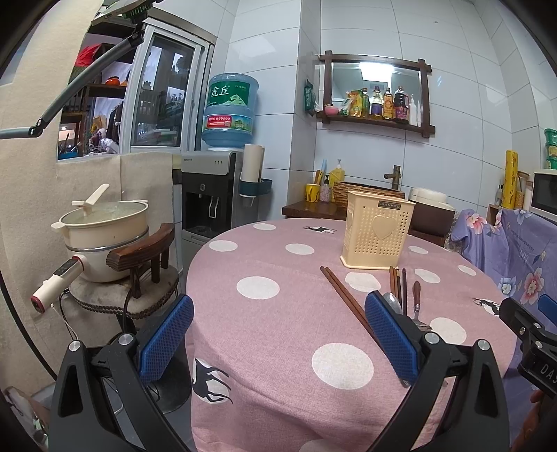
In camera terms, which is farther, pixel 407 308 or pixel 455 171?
pixel 455 171

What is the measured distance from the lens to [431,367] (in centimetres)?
4.6

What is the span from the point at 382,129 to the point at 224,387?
1429 millimetres

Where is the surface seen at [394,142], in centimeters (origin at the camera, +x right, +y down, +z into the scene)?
(72.1, -56.9, 109.8)

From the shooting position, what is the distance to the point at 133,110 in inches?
25.93

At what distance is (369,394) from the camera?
14.9cm

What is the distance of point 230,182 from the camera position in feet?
2.915

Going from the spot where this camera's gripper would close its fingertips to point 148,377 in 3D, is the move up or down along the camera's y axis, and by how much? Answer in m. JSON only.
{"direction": "down", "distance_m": 0.019}

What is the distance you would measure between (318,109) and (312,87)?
193 millimetres

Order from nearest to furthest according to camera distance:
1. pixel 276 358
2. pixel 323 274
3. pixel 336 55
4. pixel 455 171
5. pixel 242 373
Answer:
pixel 242 373 < pixel 276 358 < pixel 323 274 < pixel 455 171 < pixel 336 55

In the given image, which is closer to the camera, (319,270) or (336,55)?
(319,270)

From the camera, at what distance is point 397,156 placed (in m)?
1.118

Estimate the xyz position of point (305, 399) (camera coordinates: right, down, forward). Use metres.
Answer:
(0.024, 0.151, 0.149)

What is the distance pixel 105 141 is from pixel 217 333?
1.004m

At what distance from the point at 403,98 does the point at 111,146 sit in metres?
1.548

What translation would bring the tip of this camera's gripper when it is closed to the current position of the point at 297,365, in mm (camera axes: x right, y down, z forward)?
(20, 103, 61)

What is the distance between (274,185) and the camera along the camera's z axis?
109.1 centimetres

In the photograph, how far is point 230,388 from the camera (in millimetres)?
182

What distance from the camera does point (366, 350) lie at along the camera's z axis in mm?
209

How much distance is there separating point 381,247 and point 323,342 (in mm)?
266

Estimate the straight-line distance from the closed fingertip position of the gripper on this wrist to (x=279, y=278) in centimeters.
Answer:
24.4

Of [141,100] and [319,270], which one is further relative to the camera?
[141,100]

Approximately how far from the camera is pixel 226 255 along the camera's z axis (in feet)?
1.464

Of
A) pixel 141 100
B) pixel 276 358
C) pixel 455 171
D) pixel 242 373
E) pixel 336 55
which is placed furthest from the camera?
pixel 336 55

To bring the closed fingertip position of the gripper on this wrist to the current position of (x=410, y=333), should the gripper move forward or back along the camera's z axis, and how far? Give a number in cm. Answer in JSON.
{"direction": "back", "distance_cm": 6.3}

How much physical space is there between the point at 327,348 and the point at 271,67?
1.261 m

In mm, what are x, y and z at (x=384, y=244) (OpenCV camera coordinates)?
(220, 24, 408)
